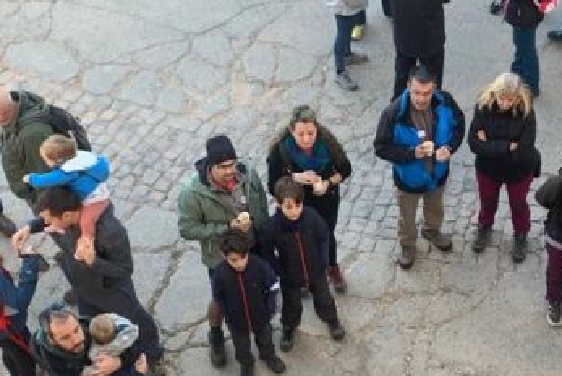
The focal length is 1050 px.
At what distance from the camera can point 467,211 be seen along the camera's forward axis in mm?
7576

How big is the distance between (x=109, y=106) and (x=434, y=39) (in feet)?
9.14

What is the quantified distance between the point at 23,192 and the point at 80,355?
1.74m

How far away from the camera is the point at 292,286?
648 centimetres

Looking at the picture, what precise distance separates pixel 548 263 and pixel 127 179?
3353 mm

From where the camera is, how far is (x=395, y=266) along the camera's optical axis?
7294 millimetres

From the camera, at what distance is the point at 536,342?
6.65m

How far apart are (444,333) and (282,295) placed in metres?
1.10

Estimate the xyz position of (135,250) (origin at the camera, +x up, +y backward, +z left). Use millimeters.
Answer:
(-450, -7710, 1024)

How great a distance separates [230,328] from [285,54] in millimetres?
3440

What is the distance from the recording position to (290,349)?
6.84 metres

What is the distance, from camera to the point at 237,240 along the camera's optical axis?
19.3ft

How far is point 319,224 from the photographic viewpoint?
6.23 meters

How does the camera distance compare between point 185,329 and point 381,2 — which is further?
point 381,2

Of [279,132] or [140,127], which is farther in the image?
[140,127]

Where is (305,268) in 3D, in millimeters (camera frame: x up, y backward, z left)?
(-482, -6336, -148)

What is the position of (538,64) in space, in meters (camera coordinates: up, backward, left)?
(1.02, -8.44, -2.09)

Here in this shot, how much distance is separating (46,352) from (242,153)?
123 inches

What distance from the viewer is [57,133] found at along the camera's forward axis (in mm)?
6792

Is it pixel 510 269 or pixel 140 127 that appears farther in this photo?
pixel 140 127

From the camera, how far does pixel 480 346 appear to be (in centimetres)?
668
